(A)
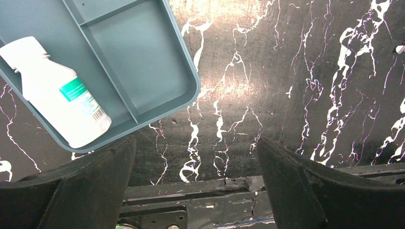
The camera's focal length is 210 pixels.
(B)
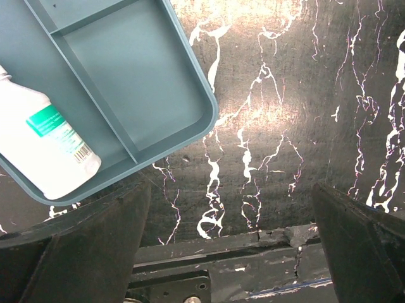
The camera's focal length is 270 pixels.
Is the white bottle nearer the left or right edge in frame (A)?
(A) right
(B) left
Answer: (B)
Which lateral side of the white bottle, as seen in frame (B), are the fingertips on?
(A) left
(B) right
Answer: (B)
